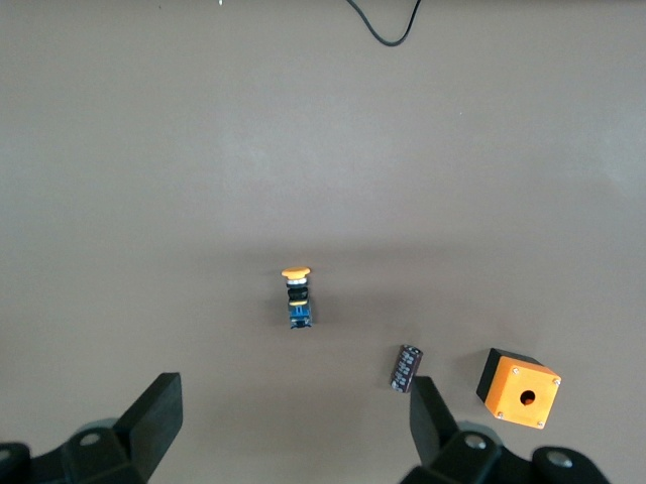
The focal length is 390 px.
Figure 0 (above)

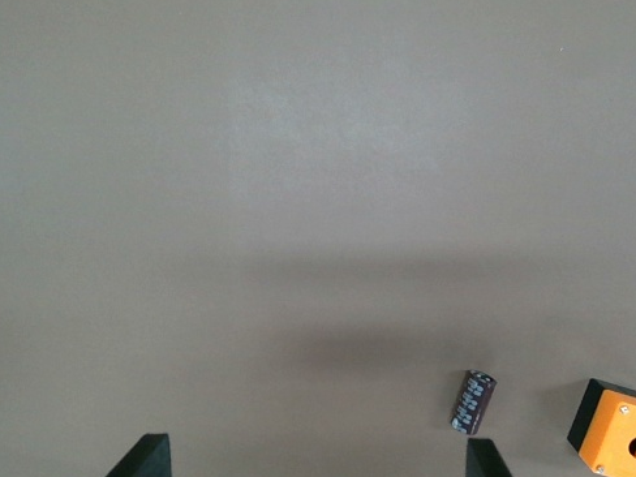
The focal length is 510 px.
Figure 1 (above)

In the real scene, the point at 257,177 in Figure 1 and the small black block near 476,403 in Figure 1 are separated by 32.1 centimetres, point to point.
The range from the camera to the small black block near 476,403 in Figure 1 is 49.9 centimetres.
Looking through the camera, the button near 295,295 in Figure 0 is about 52.6 centimetres away.
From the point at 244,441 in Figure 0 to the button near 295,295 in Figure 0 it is 24.8 centimetres.
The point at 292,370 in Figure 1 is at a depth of 53.9 centimetres.
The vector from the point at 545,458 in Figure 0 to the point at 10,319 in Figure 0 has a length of 68.0 centimetres.
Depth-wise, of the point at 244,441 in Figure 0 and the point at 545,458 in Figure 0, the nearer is the point at 545,458 in Figure 0.
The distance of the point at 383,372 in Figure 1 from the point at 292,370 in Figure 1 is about 9.8 centimetres.
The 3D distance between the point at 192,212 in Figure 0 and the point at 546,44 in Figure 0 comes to 53.2 centimetres.
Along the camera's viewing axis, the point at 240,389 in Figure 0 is 57.3 centimetres out.
